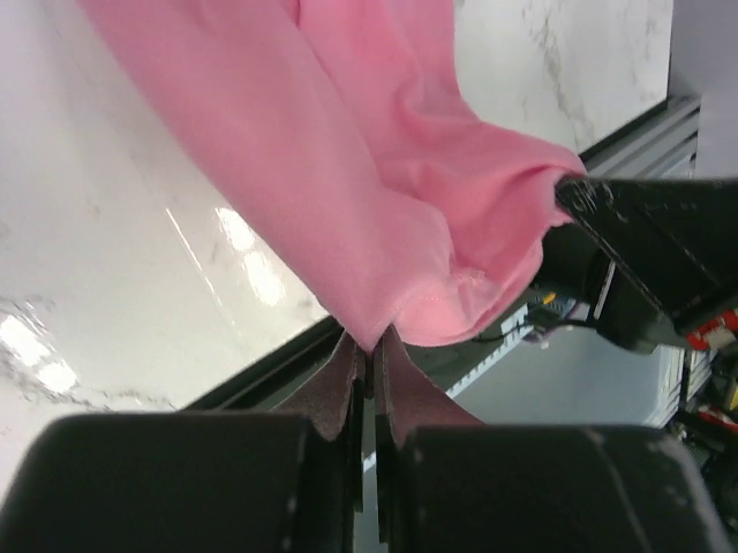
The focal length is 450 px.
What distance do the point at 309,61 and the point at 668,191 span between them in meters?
0.179

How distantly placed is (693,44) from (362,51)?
0.460 metres

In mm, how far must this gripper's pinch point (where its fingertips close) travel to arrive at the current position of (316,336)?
174

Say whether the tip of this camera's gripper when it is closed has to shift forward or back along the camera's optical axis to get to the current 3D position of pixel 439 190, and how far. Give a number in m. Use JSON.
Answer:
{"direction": "forward", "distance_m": 0.074}

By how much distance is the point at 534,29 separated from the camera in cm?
34.6

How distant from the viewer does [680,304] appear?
0.195 metres

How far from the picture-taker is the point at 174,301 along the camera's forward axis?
252 mm

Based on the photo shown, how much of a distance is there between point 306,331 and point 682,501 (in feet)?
0.947

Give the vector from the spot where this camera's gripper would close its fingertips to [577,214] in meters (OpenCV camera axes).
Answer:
(0.097, -0.049, 0.064)

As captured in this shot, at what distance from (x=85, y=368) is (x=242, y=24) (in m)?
0.191

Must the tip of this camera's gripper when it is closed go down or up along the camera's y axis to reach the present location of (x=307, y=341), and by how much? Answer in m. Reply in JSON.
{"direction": "down", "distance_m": 0.025}

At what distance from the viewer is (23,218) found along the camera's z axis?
202mm

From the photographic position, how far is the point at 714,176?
1.864 feet

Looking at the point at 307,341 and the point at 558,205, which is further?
the point at 307,341

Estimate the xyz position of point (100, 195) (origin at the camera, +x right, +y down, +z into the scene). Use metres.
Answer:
(-0.133, -0.040, 0.216)

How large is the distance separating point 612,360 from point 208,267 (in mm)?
560

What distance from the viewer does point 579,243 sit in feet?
1.236

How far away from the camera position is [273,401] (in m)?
0.311

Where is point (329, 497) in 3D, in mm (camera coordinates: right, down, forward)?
(-6, 27, 55)

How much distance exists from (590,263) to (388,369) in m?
0.317

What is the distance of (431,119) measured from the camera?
0.831ft

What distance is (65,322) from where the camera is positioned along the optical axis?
0.734ft

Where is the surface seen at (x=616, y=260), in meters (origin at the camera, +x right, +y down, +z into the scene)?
(0.112, -0.008, 0.209)

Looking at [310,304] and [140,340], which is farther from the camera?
[310,304]

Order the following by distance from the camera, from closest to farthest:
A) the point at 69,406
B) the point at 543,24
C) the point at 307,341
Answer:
1. the point at 69,406
2. the point at 307,341
3. the point at 543,24

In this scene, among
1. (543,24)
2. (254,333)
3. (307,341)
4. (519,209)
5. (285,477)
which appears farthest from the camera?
(543,24)
